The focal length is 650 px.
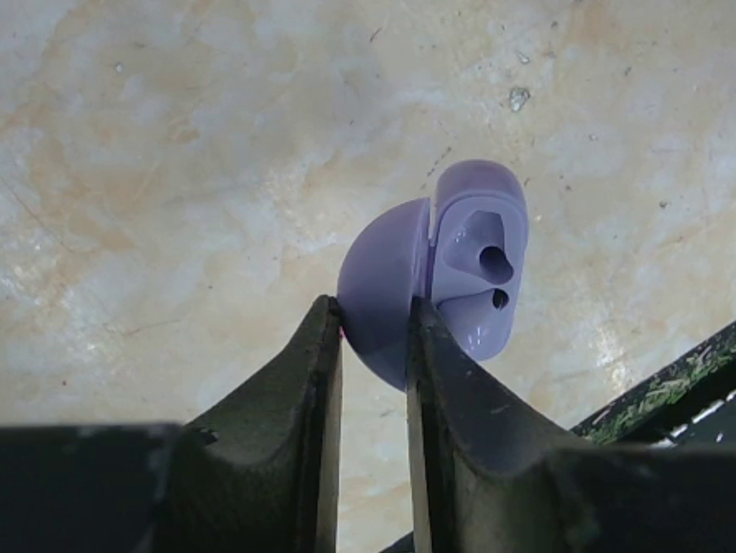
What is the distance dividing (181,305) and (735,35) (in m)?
0.24

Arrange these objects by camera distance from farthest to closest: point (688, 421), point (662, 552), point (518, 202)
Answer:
point (688, 421)
point (518, 202)
point (662, 552)

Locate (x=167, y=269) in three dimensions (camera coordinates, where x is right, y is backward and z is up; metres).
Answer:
(-0.071, -0.230, 0.003)

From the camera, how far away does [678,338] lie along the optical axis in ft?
1.04

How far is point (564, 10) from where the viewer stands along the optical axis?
231 mm

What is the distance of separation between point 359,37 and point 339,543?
22.6cm

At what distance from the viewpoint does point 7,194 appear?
20.5cm

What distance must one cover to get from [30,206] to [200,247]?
5.6cm

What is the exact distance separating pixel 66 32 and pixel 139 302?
0.09 metres

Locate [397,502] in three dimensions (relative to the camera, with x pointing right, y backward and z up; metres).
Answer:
(0.014, -0.308, -0.105)

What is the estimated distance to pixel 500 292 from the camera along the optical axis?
5.84 inches

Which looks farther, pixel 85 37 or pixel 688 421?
pixel 688 421

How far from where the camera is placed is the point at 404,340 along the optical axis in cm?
13.4

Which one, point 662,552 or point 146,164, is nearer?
point 662,552

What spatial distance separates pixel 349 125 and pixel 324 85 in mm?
17

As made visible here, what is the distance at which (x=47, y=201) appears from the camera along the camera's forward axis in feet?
0.69

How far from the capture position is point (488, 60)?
23.1 cm

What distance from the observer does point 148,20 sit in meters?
0.20

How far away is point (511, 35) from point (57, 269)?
17.9 cm

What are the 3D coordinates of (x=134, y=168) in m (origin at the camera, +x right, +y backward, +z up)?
(-0.077, -0.212, 0.036)

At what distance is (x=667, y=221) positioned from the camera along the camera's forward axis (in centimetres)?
28.4

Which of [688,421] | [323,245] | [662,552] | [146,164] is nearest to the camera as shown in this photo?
[662,552]
